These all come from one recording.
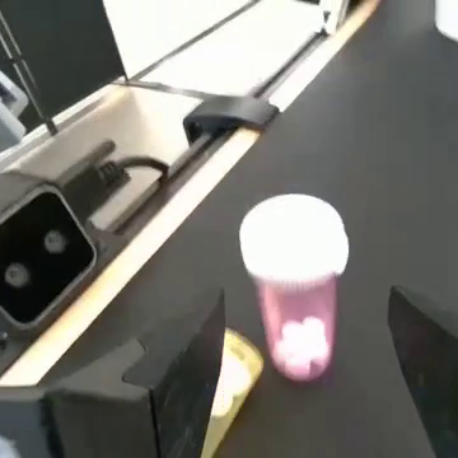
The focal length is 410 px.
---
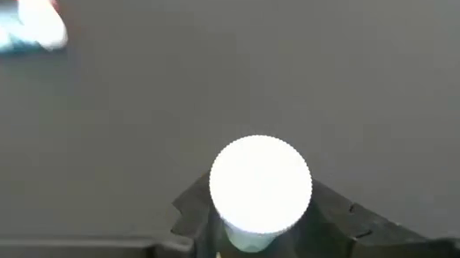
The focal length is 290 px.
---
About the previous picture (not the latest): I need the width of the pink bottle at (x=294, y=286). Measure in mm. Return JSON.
{"answer_mm": 24}
